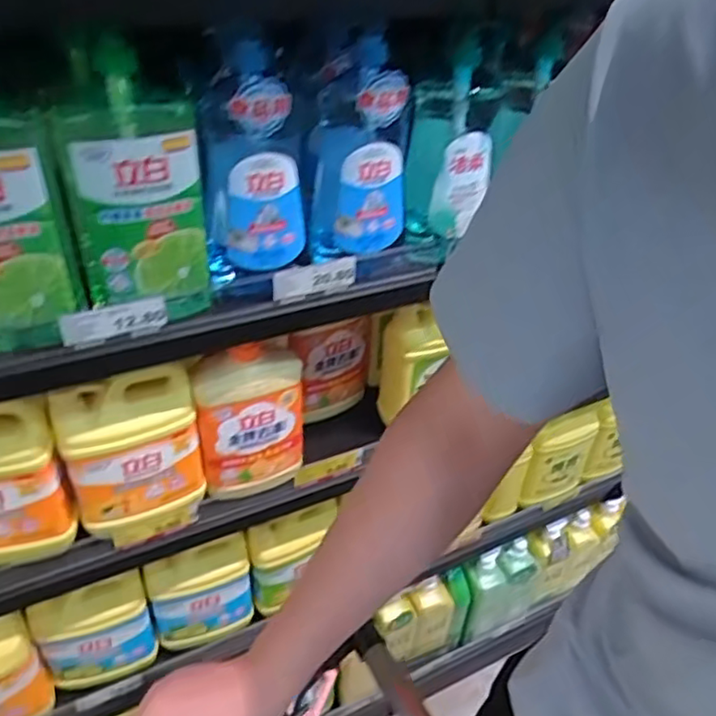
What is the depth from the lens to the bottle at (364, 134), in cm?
68.9
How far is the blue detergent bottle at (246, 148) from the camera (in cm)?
64.0
